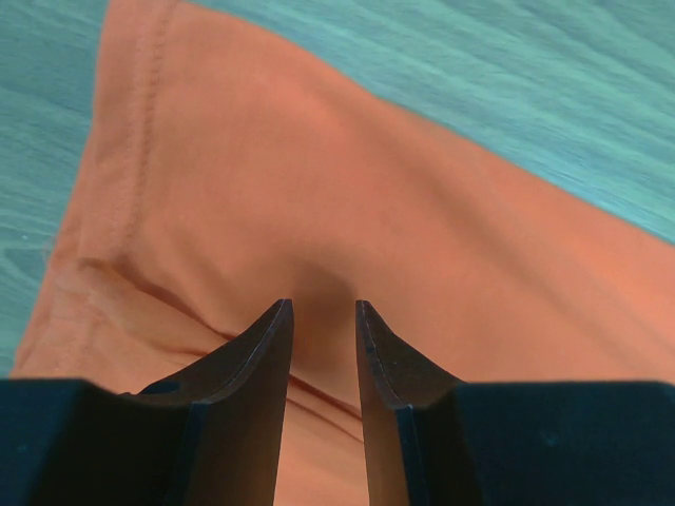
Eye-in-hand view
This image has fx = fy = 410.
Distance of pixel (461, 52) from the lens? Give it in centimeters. about 14.4 centimeters
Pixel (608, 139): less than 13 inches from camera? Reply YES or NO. YES
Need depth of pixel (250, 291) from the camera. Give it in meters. about 0.160 meters
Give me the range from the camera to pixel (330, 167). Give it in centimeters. about 15.2 centimeters
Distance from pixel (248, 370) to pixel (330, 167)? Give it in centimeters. about 9.0 centimeters
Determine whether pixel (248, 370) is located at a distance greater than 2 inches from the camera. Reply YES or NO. YES
